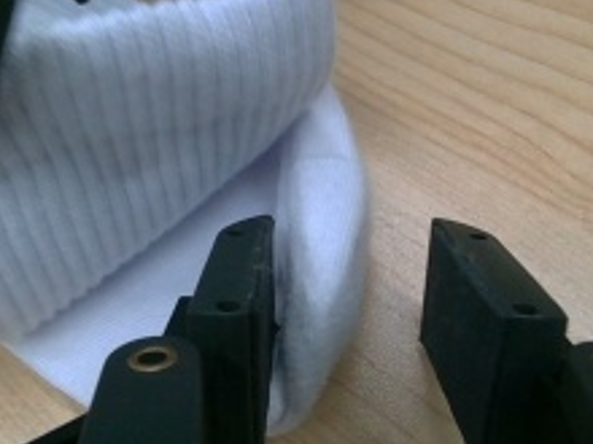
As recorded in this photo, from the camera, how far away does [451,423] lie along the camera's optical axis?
0.335ft

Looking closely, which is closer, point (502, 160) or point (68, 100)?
point (68, 100)

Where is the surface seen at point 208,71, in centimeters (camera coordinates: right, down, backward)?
(-1.4, -2.5, -9.8)

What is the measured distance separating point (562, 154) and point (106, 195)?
3.79 inches

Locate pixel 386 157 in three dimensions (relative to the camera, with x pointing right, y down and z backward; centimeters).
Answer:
(2.1, -1.5, -13.6)

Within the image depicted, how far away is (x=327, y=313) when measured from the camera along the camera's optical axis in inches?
3.60

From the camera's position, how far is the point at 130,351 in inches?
2.58

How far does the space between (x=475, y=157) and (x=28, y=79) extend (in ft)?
0.308

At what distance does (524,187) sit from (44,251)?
9.7 cm

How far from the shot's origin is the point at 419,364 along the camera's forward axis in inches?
4.28

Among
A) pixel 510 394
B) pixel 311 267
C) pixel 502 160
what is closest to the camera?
pixel 510 394

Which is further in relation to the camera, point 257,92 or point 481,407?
point 257,92

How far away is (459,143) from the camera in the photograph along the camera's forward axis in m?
0.135

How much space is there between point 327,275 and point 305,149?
29 millimetres

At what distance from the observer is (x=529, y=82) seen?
14.2 cm

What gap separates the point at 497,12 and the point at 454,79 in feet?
0.088

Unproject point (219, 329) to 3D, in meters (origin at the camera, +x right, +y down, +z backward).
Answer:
(-0.009, 0.013, -0.068)

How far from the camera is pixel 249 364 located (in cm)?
6.9

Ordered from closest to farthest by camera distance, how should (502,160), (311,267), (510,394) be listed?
1. (510,394)
2. (311,267)
3. (502,160)

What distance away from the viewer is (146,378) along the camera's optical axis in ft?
0.199

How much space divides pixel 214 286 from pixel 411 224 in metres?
0.062

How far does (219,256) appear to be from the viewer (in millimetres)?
83

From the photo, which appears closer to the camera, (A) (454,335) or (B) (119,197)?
(A) (454,335)
